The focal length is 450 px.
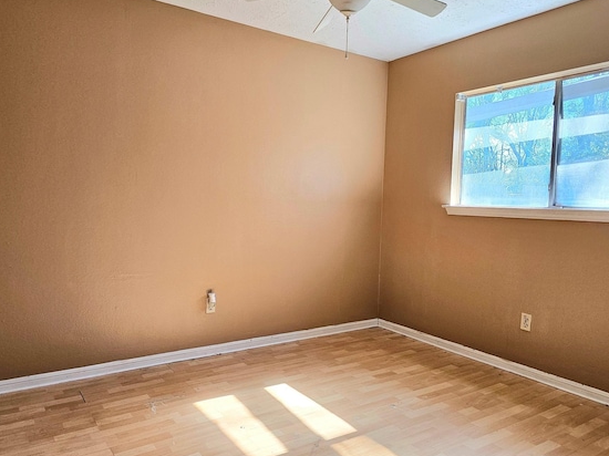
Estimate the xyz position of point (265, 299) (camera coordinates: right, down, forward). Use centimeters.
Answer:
(-30, 55, 346)

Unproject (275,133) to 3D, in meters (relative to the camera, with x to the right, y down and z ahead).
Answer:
(-0.22, -0.72, 3.42)

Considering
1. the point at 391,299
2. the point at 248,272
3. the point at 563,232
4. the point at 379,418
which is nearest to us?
the point at 379,418

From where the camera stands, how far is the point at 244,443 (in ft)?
6.83

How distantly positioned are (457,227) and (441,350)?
955 millimetres

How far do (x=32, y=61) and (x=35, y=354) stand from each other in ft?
5.49

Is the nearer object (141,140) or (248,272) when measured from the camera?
(141,140)

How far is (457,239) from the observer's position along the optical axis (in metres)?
3.46

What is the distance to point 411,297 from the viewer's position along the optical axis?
3833 millimetres

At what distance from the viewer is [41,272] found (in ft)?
8.47

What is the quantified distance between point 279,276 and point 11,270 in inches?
69.9

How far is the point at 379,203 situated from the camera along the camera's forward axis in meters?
4.08

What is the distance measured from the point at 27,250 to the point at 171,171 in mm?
962

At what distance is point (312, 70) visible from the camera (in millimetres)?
3580

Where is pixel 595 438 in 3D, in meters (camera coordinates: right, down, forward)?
(1.41, 1.02, 2.21)

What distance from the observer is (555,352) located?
2848mm

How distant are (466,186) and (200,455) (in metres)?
2.61

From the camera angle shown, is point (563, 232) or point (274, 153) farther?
point (274, 153)

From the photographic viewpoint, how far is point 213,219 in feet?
10.4

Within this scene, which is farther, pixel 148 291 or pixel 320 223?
pixel 320 223

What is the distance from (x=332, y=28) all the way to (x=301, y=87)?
0.51 metres

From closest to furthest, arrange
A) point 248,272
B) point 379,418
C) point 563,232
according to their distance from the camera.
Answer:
point 379,418
point 563,232
point 248,272

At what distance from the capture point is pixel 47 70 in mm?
2536
